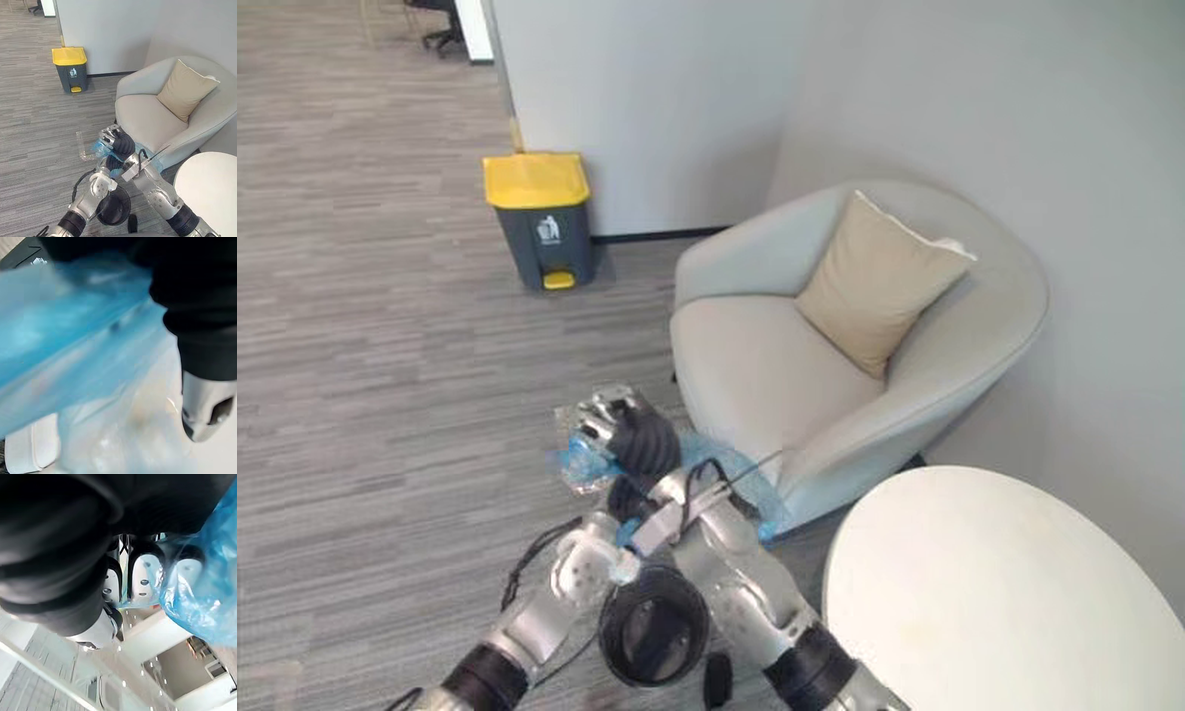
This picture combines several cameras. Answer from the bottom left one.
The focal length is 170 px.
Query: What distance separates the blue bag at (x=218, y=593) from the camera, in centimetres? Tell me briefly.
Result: The camera is separated from the blue bag at (x=218, y=593) by 7.1 cm.
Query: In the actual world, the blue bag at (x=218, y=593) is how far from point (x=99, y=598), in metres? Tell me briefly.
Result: The vector from the blue bag at (x=218, y=593) to point (x=99, y=598) has a length of 0.049 m.
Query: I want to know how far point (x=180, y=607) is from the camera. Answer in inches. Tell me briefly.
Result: Point (x=180, y=607) is at a depth of 3.1 in.
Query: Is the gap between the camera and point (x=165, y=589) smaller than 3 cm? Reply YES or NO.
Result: NO
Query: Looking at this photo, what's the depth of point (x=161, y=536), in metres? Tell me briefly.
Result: Point (x=161, y=536) lies at roughly 0.070 m from the camera.
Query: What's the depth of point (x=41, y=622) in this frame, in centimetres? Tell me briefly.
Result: The camera is separated from point (x=41, y=622) by 5.8 cm.
